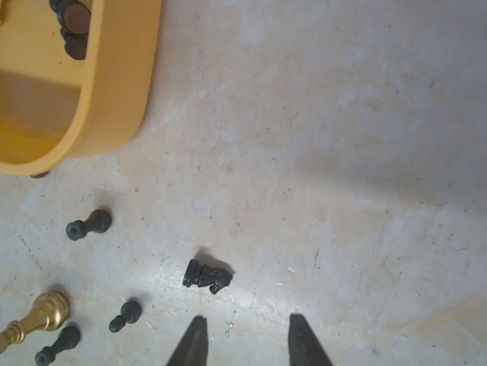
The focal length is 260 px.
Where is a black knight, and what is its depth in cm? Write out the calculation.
Position in the image: (207, 276)
Opposite edges: (185, 271), (228, 285)
Size in the image = √((228 - 185)² + (285 - 271)²) = 45 px
Physical size ≈ 3.0 cm
Distance = focal length · physical size / size in the image = 260 · 3.0 / 45 = 17.3 cm
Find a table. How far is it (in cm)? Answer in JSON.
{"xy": [405, 125], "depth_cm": 15.3}
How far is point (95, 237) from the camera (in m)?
0.21
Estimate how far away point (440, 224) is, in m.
0.15
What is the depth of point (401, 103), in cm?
15.2
